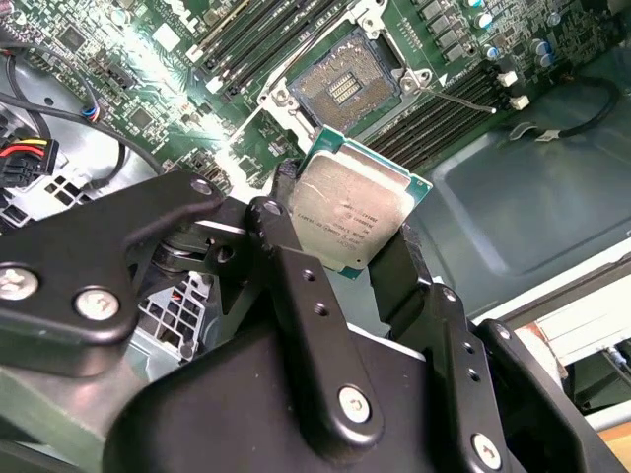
Question: What's the difference between how far point (433, 69) is and how far point (126, 310) is from the camera? In inches, please. Tell me briefly.
Answer: Point (433, 69) sits 7.7 in further back.

Question: Tell me the depth offset from point (391, 217) to point (580, 139). In inches, please. Tell me briefly.
Answer: Something like 3.2 in.

Question: Who's closer to the camera, point (19, 28) or point (271, 349)? Tell me briefly.
Answer: Closer: point (271, 349)

Question: Distance of point (45, 232) from the lens? In inches, please. Tell me briefly.
Answer: The camera is 2.7 in from point (45, 232).

Question: Find the distance between point (271, 349) and point (391, 217). In inches, please. Tell me briefly.
Answer: The distance is about 3.4 in.

